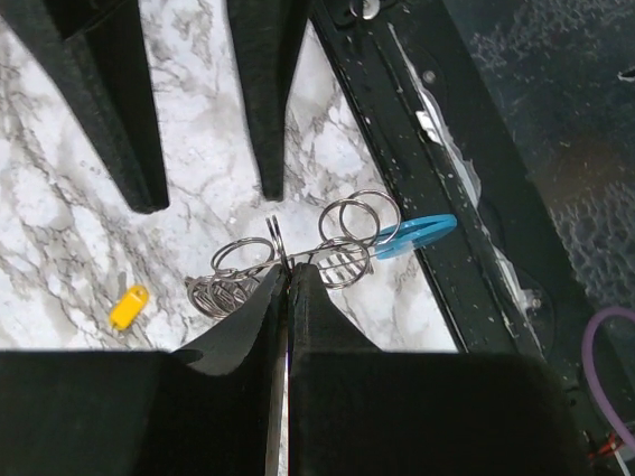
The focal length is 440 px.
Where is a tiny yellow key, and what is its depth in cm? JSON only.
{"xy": [132, 302], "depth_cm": 43.0}
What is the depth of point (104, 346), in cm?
43.4
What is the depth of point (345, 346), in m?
0.079
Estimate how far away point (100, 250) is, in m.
0.441
